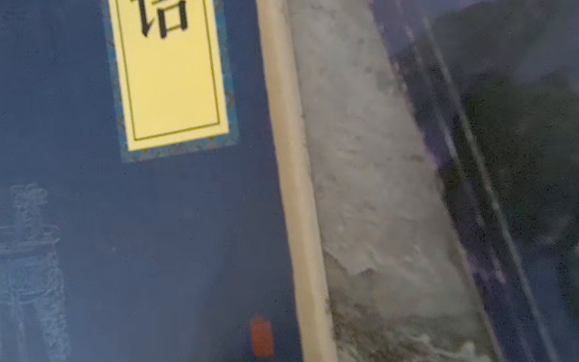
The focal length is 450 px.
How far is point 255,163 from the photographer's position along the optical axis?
10.4cm

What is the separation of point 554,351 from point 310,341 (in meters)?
0.046

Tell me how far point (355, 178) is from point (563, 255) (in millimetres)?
40

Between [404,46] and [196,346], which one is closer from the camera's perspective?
[404,46]

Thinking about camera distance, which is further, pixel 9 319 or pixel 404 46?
pixel 9 319

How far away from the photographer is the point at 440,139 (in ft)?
0.277

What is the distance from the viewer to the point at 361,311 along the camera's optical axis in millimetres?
107

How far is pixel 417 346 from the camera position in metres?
0.104

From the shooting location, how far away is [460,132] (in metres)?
0.083

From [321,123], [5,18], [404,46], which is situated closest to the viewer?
[404,46]

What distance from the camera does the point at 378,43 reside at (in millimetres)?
98

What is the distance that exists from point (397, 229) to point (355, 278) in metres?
0.014

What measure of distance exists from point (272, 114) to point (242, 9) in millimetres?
23

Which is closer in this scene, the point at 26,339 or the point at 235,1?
the point at 235,1

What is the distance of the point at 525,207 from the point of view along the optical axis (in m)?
0.082

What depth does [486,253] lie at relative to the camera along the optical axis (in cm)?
8.5

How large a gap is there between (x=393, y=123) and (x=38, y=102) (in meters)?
0.098

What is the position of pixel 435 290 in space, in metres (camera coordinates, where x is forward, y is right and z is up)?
(0.101, 0.030, -0.021)

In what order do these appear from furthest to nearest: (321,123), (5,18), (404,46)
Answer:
1. (5,18)
2. (321,123)
3. (404,46)

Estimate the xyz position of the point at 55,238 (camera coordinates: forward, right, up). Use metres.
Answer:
(0.127, -0.067, -0.015)

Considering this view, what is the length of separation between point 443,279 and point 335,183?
0.029m

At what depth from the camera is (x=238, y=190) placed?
0.107 meters

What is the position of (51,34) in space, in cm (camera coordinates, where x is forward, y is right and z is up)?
(11.9, -6.7, 3.8)
